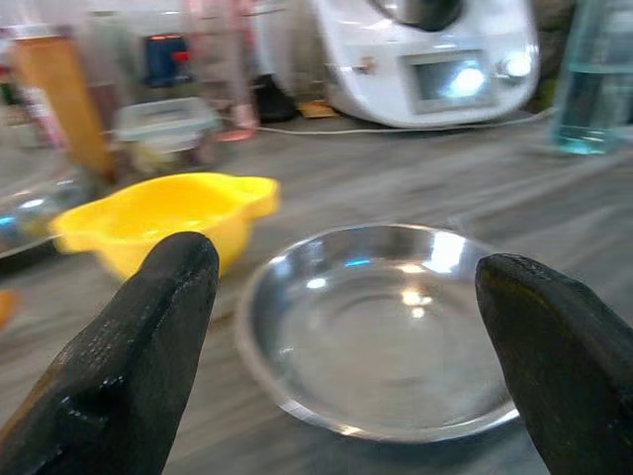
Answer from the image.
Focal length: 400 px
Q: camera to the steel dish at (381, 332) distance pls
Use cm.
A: 22.4
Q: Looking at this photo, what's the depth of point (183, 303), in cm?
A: 7.6
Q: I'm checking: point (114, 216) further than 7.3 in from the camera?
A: Yes.
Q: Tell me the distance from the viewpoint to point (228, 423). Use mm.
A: 180
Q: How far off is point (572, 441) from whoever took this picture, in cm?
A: 6.7
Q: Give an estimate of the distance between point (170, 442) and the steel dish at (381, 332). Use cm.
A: 16.3
